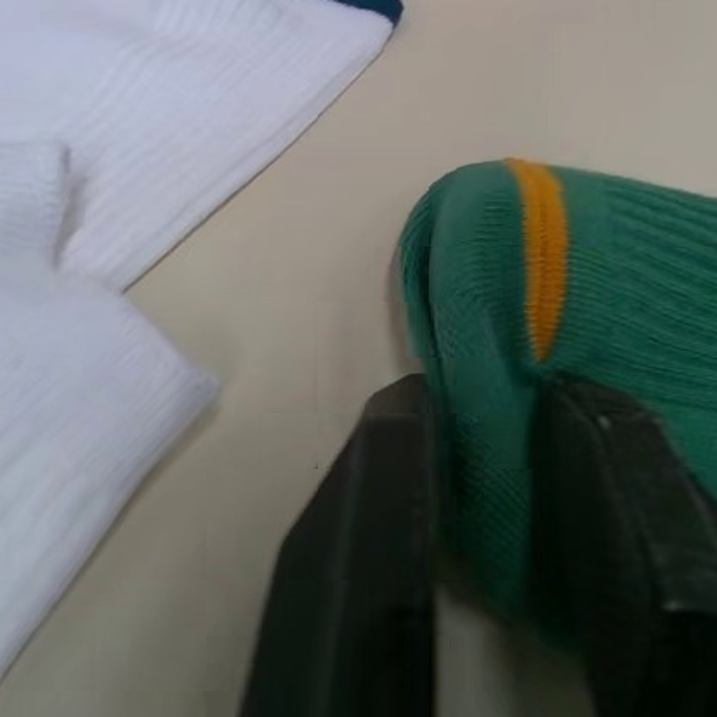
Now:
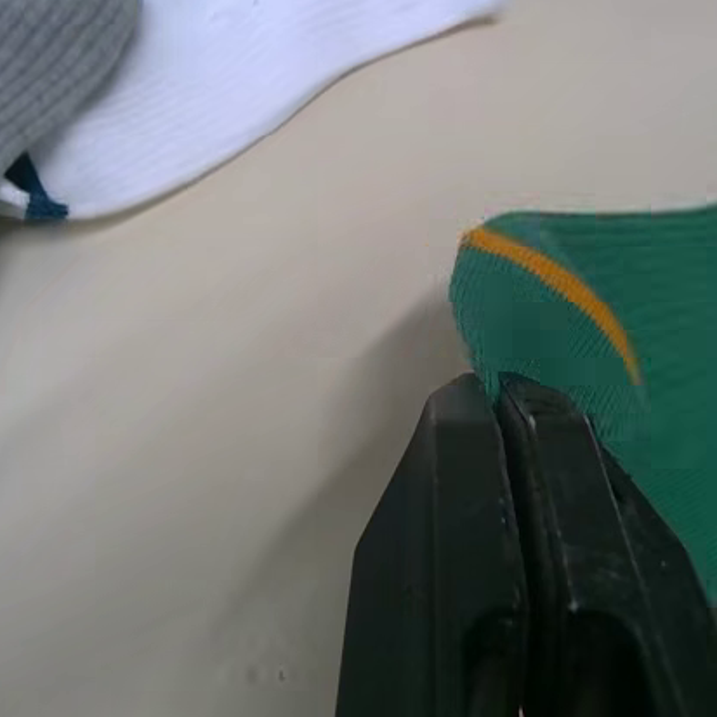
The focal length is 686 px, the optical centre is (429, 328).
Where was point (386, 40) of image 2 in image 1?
[11, 622]
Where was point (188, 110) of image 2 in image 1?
out of view
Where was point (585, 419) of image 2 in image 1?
on the gripper
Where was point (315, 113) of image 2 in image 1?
out of view
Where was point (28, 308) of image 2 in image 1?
out of view
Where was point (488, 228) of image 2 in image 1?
moved
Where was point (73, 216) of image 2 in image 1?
out of view
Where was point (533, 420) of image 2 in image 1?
on the gripper
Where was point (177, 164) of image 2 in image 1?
out of view
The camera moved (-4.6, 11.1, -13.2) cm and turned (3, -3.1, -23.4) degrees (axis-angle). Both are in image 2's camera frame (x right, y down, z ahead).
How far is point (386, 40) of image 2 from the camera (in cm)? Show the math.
Same point in image 1: (11, 622)
Lens distortion: too large to triangulate
Estimated depth ≈ 22.0 cm
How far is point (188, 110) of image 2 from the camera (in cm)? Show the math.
Same point in image 1: out of view, so can't triangulate
Estimated depth ≈ 18.3 cm
